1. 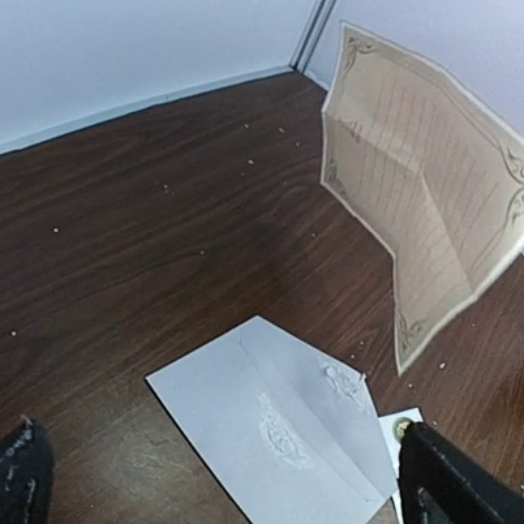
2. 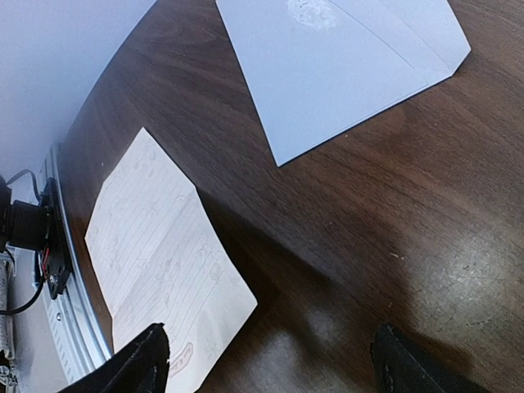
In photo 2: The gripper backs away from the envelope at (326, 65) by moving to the left.
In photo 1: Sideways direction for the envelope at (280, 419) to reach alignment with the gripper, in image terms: left.
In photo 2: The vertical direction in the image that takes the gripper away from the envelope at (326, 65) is down.
